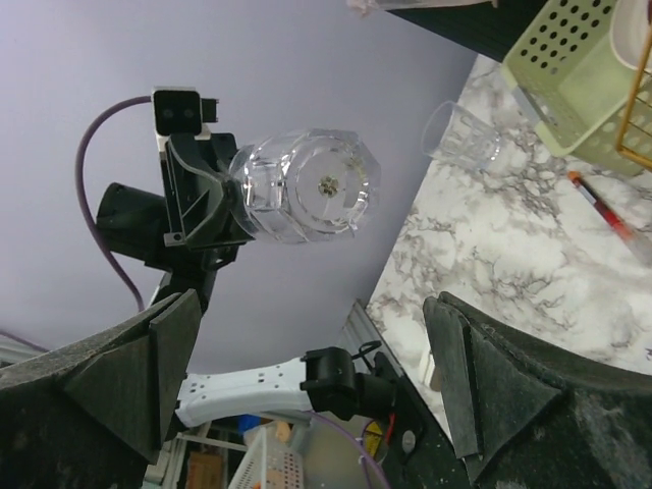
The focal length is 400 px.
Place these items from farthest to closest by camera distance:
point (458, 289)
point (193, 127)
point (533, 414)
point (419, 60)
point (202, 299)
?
point (419, 60), point (458, 289), point (202, 299), point (193, 127), point (533, 414)

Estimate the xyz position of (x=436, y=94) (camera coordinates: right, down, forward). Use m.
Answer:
(0.214, -0.305, 0.791)

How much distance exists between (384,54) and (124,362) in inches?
30.86

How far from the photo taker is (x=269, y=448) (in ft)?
2.82

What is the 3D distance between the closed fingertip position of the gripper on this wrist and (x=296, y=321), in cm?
75.4

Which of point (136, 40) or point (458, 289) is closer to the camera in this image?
point (458, 289)

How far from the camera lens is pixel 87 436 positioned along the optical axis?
0.08 metres

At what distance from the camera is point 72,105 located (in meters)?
0.65

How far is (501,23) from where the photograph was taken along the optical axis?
47.5 centimetres

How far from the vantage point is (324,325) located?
90.3 cm

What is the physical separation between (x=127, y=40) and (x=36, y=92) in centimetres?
16.9

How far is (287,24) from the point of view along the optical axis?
70.9 centimetres

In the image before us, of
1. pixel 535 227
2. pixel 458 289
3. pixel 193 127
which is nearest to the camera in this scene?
pixel 193 127

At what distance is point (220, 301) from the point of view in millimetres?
837

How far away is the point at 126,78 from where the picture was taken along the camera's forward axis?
663mm

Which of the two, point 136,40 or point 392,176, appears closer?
point 136,40

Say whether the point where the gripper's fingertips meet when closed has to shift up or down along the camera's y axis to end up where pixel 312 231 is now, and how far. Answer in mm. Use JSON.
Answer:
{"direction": "up", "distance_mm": 28}

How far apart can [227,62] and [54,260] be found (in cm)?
47.8

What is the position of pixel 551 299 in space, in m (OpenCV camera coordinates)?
(0.232, 0.054, 0.414)

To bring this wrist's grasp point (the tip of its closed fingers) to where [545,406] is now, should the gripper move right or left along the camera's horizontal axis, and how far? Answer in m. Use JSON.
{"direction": "right", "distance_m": 0.045}

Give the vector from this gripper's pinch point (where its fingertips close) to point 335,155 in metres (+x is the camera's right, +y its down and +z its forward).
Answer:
(0.009, -0.070, 0.070)

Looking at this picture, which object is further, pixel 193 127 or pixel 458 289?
pixel 458 289

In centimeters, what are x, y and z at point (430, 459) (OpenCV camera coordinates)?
(12.8, 26.9, 50.2)

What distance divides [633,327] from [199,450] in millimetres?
2852

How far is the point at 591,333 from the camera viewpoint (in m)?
0.36

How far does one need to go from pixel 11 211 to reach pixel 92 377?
79.0 cm

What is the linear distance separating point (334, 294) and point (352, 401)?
0.34 meters
